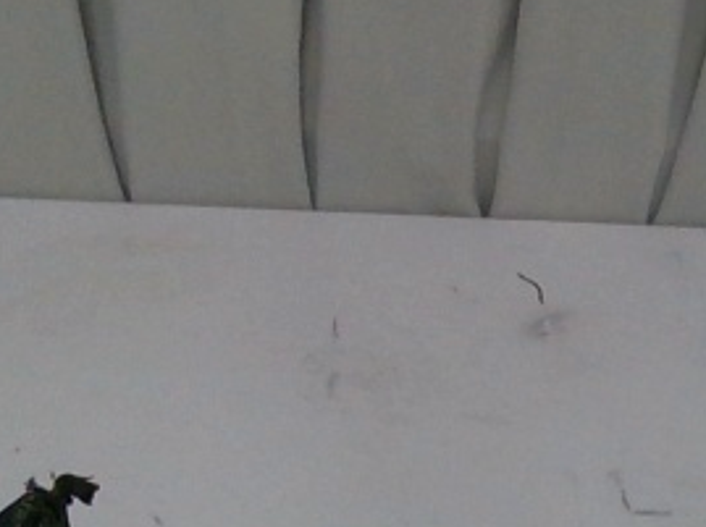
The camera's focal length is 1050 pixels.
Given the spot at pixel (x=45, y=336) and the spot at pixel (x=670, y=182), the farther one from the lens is the spot at pixel (x=670, y=182).
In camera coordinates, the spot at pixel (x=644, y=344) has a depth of 57 centimeters.
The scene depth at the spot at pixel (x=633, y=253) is 66 centimeters.
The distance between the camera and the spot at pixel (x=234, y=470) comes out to 47 centimeters.
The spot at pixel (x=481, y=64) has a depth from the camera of 62 centimeters.
